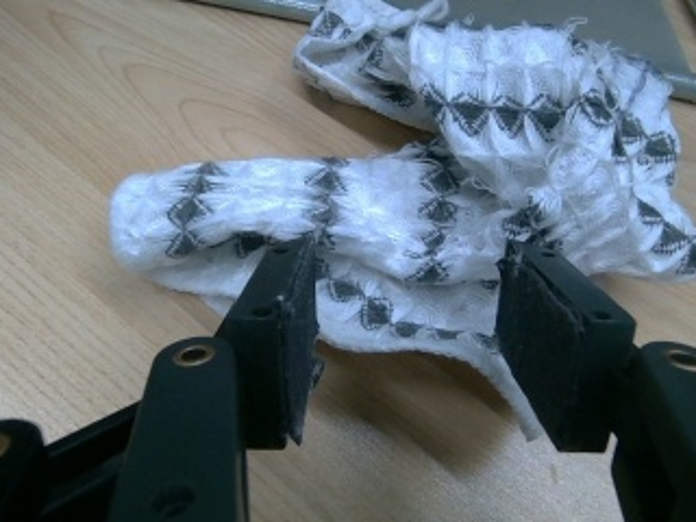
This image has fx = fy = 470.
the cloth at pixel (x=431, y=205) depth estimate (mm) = 137
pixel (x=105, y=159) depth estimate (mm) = 157
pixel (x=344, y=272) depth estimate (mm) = 121
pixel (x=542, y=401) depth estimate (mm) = 80
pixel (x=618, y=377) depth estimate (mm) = 70
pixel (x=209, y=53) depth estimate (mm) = 194
